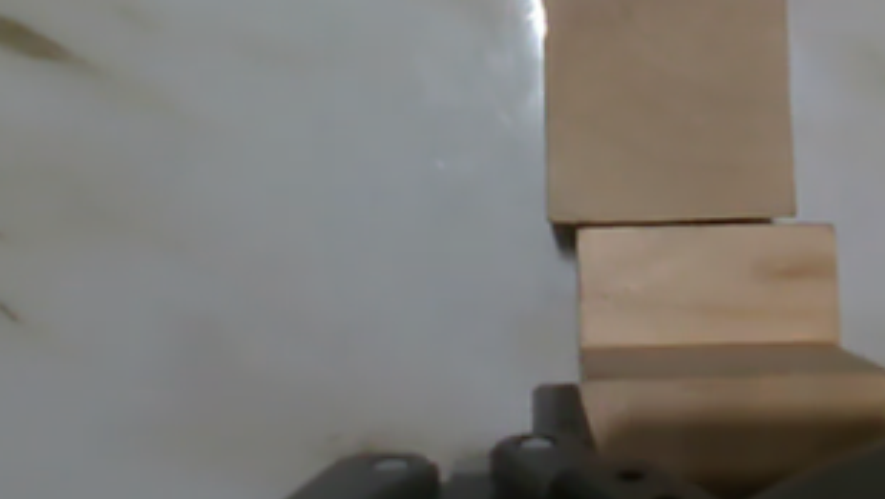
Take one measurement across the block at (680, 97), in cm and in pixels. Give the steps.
True size ≈ 4.6 cm
Edge pixels: (549, 104), (789, 93)
Size in pixels = √((789 - 549)² + (104 - 93)²) = 240 px
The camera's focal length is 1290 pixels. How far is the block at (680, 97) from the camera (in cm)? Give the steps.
Distance from the camera = focal length · true size / size in pixels = 1290 · 4.6 / 240 = 24.7 cm
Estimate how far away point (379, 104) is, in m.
0.305
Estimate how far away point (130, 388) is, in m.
0.304
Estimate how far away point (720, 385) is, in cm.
20.6
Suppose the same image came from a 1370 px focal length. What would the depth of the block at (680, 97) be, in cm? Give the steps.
Distance from the camera = focal length · true size / size in pixels = 1370 · 4.6 / 240 = 26.3 cm
